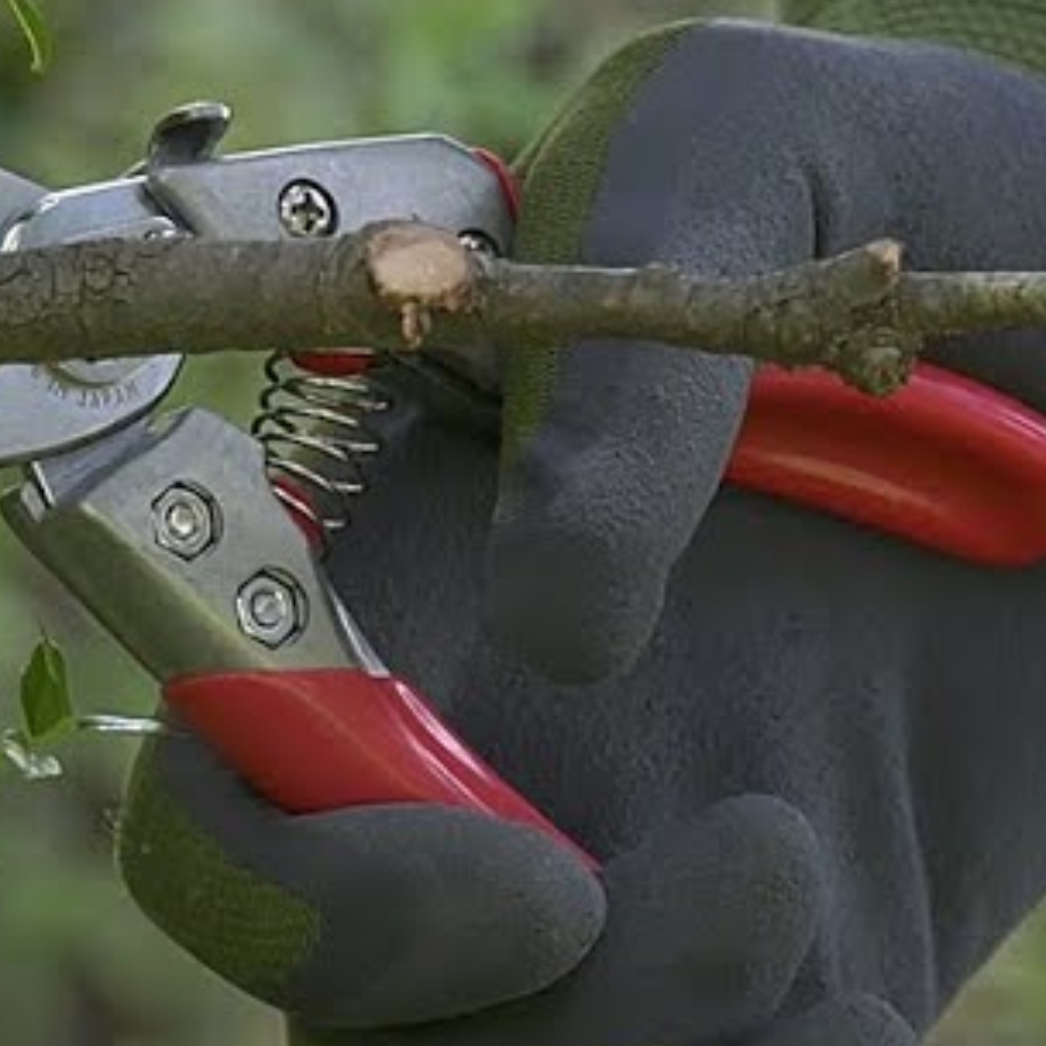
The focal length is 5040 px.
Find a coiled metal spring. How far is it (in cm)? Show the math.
Position in the image: (318, 438)
Edges: (314, 369), (325, 541)
Span in the image = √((325 − 314)² + (541 − 369)²) = 172 px
Actual span ≈ 2.5 cm
Depth = focal length × actual span ÷ span in the image = 5040 × 2.5 ÷ 172 = 73.3 cm
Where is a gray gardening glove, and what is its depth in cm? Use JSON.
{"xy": [720, 696], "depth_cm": 75.1}
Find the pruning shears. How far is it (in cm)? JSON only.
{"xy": [304, 455], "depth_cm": 72.5}
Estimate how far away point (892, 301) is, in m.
0.567
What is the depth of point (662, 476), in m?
0.674
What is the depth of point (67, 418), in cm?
67.7
